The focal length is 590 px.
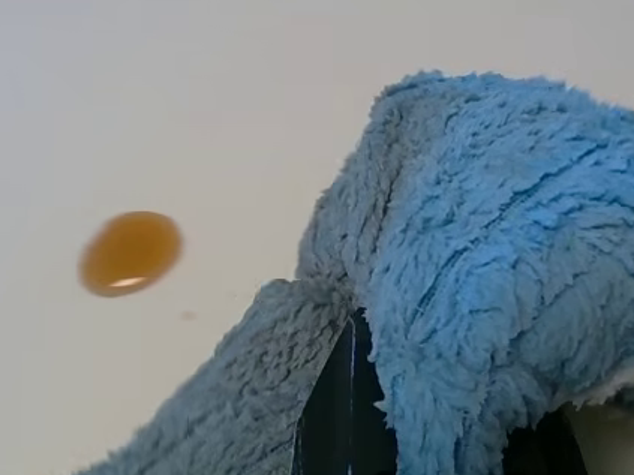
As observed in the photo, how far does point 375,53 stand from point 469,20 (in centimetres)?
3.1

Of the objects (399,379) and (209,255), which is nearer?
(399,379)

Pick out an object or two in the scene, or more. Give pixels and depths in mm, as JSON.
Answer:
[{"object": "rag", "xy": [562, 234], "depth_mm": 74}]

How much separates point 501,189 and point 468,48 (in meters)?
0.108

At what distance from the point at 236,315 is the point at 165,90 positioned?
0.089 m

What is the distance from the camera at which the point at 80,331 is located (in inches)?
5.90

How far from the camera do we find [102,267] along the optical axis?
0.526ft

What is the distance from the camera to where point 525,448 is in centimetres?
7.5

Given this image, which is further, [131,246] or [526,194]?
[131,246]

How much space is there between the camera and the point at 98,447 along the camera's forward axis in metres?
0.131

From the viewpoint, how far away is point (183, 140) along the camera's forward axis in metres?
0.180

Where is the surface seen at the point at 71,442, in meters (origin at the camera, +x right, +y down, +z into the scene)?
(-0.054, 0.046, 0.133)

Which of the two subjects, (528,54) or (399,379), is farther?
(528,54)

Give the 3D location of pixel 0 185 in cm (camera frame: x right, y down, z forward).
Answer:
(-9.5, -1.6, 18.8)

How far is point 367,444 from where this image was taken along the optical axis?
7.6cm

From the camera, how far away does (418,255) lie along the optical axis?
8.2 cm

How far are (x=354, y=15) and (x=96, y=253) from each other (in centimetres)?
10.9

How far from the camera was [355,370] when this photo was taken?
8.5 cm
